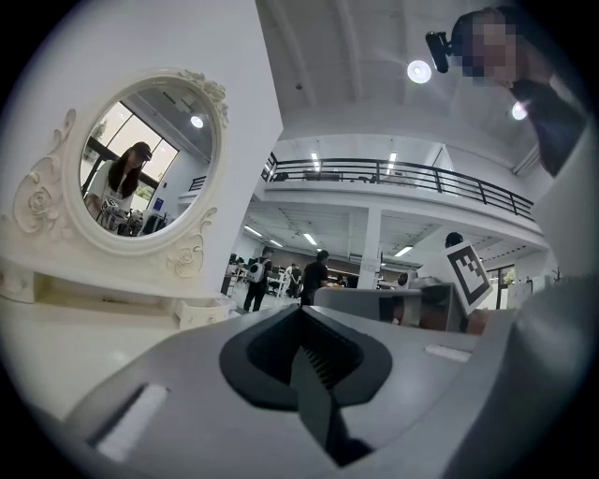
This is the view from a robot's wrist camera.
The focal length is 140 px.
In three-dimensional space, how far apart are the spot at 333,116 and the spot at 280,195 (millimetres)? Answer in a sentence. The spot at 333,116 and the spot at 280,195 are 2707 mm apart.
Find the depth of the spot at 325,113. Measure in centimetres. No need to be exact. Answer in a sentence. The camera sees the spot at 325,113 at a depth of 304 cm.
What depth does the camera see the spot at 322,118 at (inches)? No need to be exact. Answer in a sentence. From the viewpoint of this photo, the spot at 322,118 is 126 in away.
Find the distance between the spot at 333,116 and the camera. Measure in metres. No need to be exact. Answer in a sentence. In camera coordinates, the spot at 333,116 has a depth of 3.05 m.
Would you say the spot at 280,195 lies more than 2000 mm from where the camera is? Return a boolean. true
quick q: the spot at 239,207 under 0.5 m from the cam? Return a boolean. false
